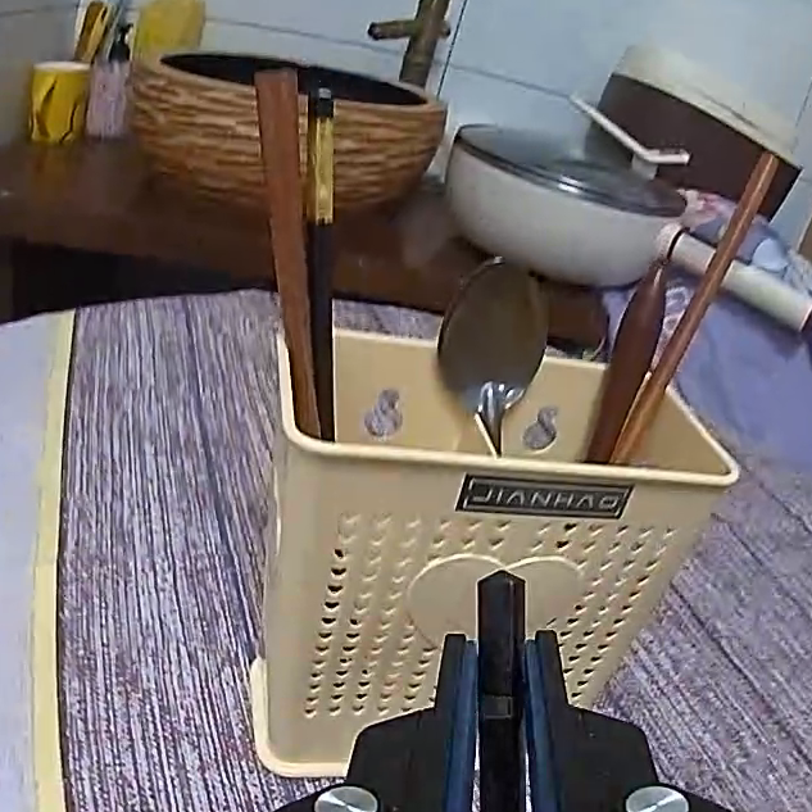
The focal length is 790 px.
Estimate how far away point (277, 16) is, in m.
1.005
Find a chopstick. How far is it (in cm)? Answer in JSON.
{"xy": [273, 84], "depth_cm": 20.8}
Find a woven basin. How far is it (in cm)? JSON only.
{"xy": [195, 101], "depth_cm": 69.5}
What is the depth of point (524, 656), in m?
0.116
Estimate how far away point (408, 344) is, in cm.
26.1
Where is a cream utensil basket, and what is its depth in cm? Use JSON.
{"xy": [388, 518], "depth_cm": 21.4}
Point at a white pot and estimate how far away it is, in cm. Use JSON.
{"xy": [580, 223], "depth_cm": 79.1}
